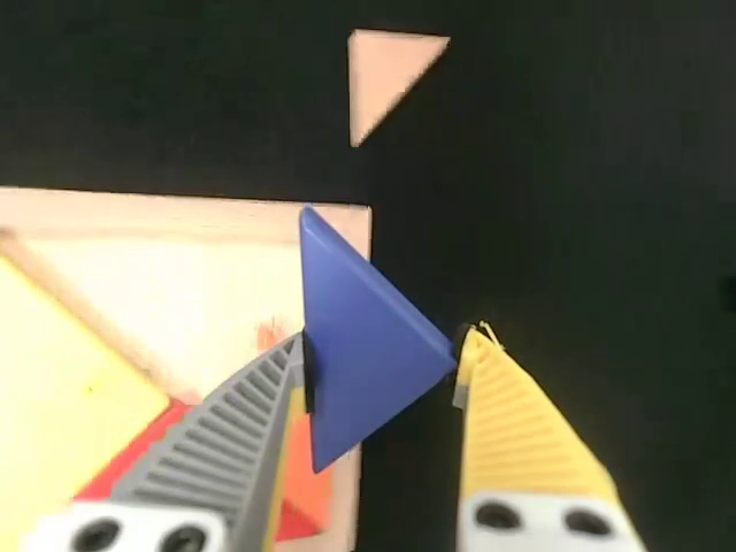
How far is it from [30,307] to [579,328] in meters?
0.200

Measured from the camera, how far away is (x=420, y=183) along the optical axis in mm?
190

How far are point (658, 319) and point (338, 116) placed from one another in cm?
17.3

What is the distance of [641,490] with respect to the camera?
0.244 metres

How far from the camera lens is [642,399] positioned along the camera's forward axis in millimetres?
239

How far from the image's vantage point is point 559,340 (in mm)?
218

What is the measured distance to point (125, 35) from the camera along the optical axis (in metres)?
0.152

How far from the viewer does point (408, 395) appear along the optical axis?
4.89 inches

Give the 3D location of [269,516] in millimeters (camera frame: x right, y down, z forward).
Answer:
(-14, 42, 89)

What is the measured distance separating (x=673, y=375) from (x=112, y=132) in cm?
25.4

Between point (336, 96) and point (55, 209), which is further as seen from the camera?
point (336, 96)

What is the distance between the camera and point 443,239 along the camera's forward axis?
0.195m

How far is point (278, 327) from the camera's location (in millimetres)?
172

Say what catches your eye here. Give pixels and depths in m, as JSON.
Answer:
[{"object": "tan triangle", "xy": [384, 75], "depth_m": 0.179}, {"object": "dark blue triangle", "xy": [365, 334], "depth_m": 0.120}, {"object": "square wooden tray", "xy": [173, 215], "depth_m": 0.159}]

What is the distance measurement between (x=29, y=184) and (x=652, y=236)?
0.240m

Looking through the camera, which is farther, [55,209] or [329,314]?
[55,209]

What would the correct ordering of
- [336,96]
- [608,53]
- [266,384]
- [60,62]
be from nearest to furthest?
[266,384]
[60,62]
[336,96]
[608,53]

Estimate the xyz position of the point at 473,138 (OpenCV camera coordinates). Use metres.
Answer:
(0.044, -0.049, 0.197)
